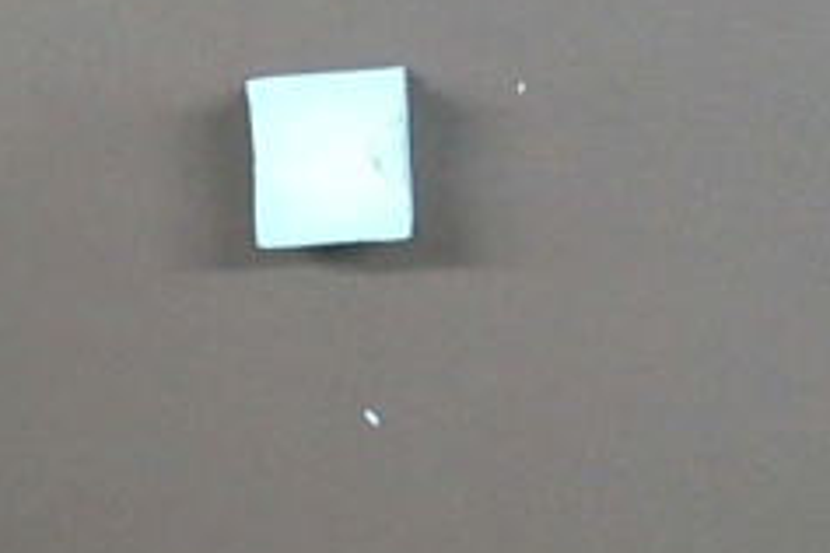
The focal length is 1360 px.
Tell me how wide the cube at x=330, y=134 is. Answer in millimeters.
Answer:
Approx. 57 millimeters.
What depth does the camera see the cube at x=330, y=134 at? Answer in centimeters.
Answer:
Approx. 49.8 centimeters.
